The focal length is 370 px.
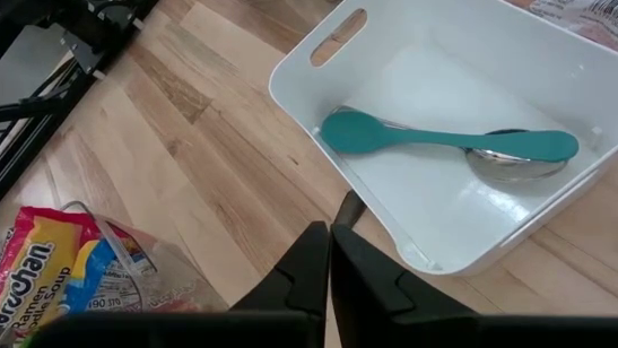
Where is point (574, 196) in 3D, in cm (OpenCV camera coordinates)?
(14.4, 1.2, 20.3)

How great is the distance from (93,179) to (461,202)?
0.475 metres

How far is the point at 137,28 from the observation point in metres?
0.599

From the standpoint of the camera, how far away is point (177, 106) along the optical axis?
46.7cm

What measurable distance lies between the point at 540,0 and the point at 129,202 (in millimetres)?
447

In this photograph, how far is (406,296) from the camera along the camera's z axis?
0.208ft

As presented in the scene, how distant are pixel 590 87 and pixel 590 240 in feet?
0.292

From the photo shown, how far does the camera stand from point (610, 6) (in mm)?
218

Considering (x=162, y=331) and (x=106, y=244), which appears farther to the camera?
(x=106, y=244)

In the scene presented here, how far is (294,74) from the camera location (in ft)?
0.946

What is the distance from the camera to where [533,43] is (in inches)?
8.55

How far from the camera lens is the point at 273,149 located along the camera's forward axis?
362mm

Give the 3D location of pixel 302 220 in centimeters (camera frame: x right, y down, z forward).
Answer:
(-0.6, 4.1, 31.7)

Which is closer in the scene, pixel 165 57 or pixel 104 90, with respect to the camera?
pixel 165 57

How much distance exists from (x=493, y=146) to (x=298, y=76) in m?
0.149

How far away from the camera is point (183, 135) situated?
1.442ft
